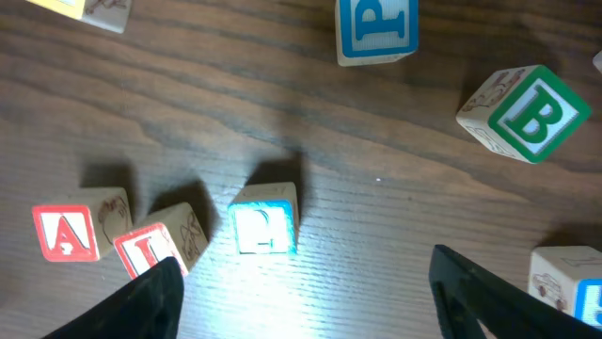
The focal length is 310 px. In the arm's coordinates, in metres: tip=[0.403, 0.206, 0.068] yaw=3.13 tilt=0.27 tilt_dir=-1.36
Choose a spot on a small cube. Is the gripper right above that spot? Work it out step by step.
Small cube: at (261, 208)
Where the gripper would land: (306, 209)
Gap right in the picture ≈ -0.019 m
Gap up in the picture ≈ 0.009 m
Picture right, in the arm's axes = (cos(yaw), sin(yaw)) = (cos(3.13), sin(3.13)) = (-1.000, 0.012)
Picture up, in the arm's axes = (-sin(yaw), cos(yaw)) = (-0.012, -1.000)
Move = gap right × picture right + gap up × picture up = -0.019 × (-1.000, 0.012) + 0.009 × (-0.012, -1.000) = (0.019, -0.009) m
Goal = tip + move = (0.403, 0.206) + (0.019, -0.009) = (0.422, 0.197) m
Length of the move = √(0.019² + (-0.009)²) = 0.021 m
Lined up (within 0.02 m)? 0.021 ≥ 0.02, so no
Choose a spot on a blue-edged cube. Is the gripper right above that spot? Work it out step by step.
Blue-edged cube: at (377, 23)
Where the gripper would land: (306, 209)
Gap right in the picture ≈ 0.028 m
Gap up in the picture ≈ 0.086 m
Picture right, in the arm's axes = (cos(yaw), sin(yaw)) = (cos(3.13), sin(3.13)) = (-1.000, 0.012)
Picture up, in the arm's axes = (-sin(yaw), cos(yaw)) = (-0.012, -1.000)
Move = gap right × picture right + gap up × picture up = 0.028 × (-1.000, 0.012) + 0.086 × (-0.012, -1.000) = (-0.029, -0.086) m
Goal = tip + move = (0.403, 0.206) + (-0.029, -0.086) = (0.374, 0.120) m
Length of the move = √((-0.029)² + (-0.086)²) = 0.091 m
Lined up (within 0.02 m)? 0.091 ≥ 0.02, so no
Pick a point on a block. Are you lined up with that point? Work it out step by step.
Block: at (523, 112)
Where the gripper would land: (306, 209)
Gap right in the picture ≈ 0.087 m
Gap up in the picture ≈ 0.053 m
Picture right, in the arm's axes = (cos(yaw), sin(yaw)) = (cos(3.13), sin(3.13)) = (-1.000, 0.012)
Picture up, in the arm's axes = (-sin(yaw), cos(yaw)) = (-0.012, -1.000)
Move = gap right × picture right + gap up × picture up = 0.087 × (-1.000, 0.012) + 0.053 × (-0.012, -1.000) = (-0.088, -0.052) m
Goal = tip + move = (0.403, 0.206) + (-0.088, -0.052) = (0.315, 0.154) m
Length of the move = √((-0.088)² + (-0.052)²) = 0.102 m
Lined up (within 0.02 m)? 0.102 ≥ 0.02, so no
